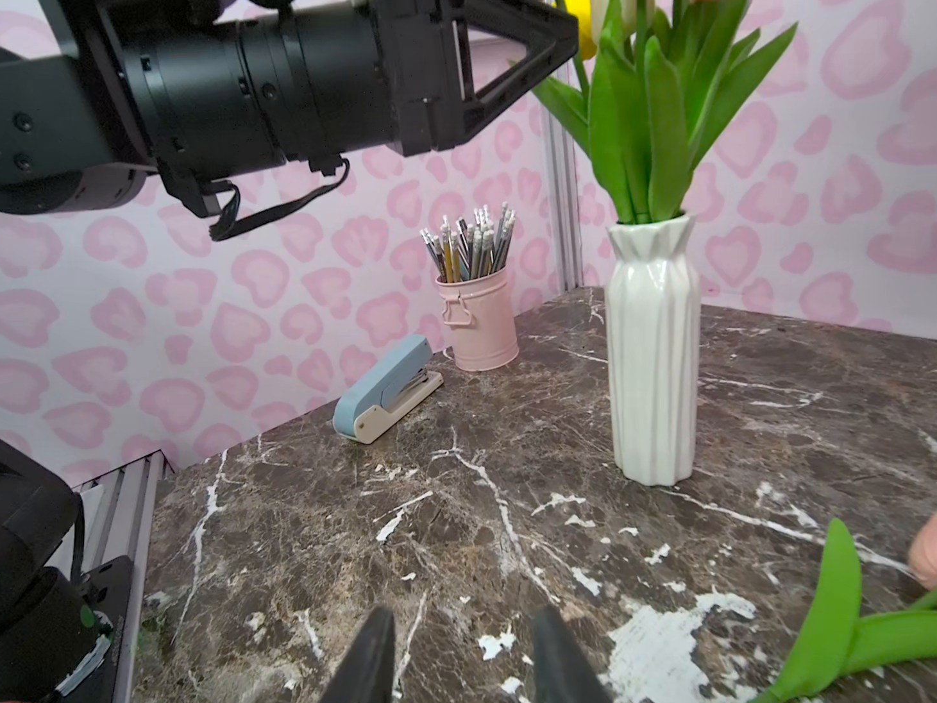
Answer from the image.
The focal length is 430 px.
Would you be wrong to say the white ribbed vase is in neither the centre nor the left of the picture?
Answer: no
If the photo were cut vertically halfway between the blue stapler and the white ribbed vase, would the white ribbed vase be on the left or right piece?
Answer: right
